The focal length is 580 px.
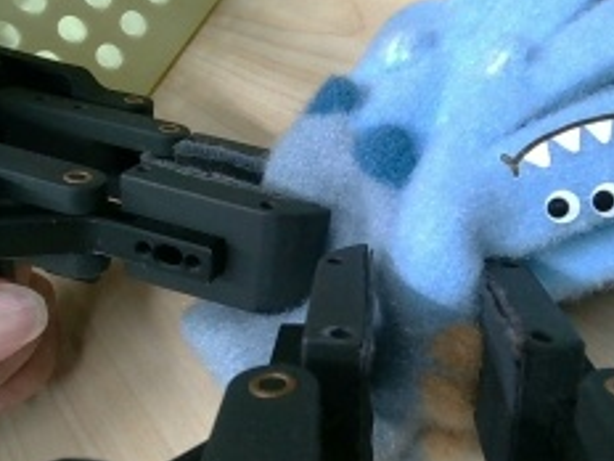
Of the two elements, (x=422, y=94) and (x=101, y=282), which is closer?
(x=422, y=94)

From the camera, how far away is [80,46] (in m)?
0.215

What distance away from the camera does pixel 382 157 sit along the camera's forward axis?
0.120 metres

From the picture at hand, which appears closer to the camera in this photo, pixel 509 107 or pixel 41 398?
pixel 509 107

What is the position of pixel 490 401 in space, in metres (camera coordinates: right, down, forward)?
(0.026, 0.024, 0.077)

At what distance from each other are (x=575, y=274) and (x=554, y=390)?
0.132 feet

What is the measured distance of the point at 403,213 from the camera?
97 millimetres

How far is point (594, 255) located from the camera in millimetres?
99

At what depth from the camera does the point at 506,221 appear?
96mm

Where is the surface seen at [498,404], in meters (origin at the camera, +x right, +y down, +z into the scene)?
(0.026, 0.023, 0.073)

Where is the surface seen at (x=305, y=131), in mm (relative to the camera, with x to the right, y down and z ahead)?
(0, -21, 121)

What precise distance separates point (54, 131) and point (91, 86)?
0.023 meters

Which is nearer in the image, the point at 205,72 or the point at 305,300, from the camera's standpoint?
the point at 305,300

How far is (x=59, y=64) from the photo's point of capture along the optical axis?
0.562 feet

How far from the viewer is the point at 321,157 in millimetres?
119

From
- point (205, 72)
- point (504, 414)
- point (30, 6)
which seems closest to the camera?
point (504, 414)

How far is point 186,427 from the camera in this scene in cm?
15.8

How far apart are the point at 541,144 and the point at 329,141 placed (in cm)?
4.2

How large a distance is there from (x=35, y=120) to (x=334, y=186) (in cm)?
8.4

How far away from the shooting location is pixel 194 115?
0.217m

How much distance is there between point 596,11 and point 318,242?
0.230ft

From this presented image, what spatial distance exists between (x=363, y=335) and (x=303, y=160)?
0.056 meters

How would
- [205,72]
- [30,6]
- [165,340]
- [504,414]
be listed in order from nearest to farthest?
[504,414], [165,340], [30,6], [205,72]
